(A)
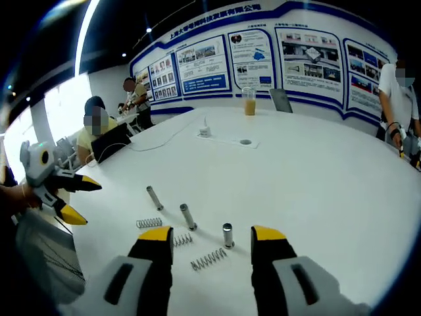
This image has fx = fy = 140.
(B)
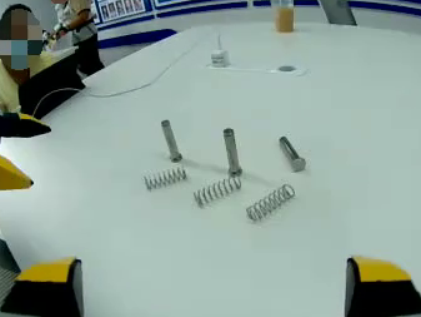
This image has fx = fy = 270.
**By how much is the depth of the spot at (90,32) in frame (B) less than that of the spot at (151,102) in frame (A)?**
1406 millimeters

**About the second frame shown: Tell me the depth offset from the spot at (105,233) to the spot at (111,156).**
126 millimeters

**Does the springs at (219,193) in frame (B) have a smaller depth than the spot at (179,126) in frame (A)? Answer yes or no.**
Yes

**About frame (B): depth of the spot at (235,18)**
2280 millimeters

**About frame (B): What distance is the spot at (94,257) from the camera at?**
241 millimeters

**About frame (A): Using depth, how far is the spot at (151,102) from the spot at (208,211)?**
4151 millimeters

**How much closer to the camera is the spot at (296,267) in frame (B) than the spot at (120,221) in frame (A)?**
32 millimeters

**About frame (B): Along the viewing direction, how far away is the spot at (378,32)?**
761 millimeters

